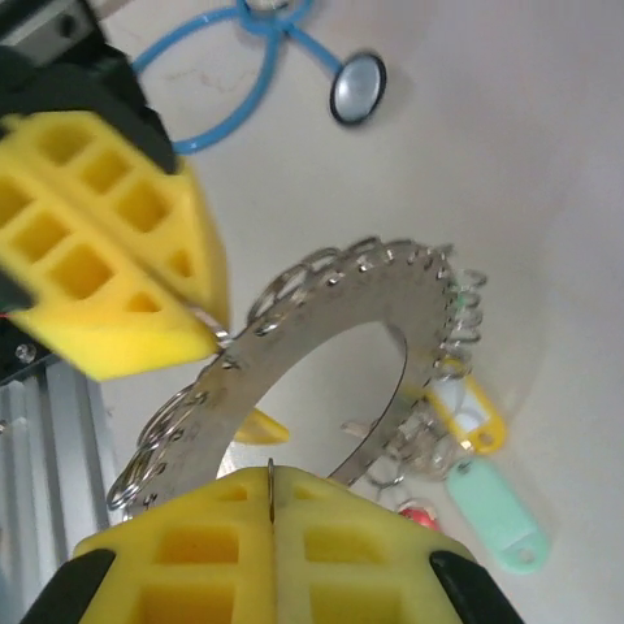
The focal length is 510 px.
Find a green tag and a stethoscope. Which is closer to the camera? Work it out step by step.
Green tag: at (503, 523), depth ≈ 20.9 cm
Stethoscope: at (359, 85), depth ≈ 32.1 cm
Comparison: 20.9 < 32.1
Closer to the camera: green tag
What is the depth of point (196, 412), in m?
0.123
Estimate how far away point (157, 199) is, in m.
0.116
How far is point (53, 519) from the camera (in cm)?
29.4
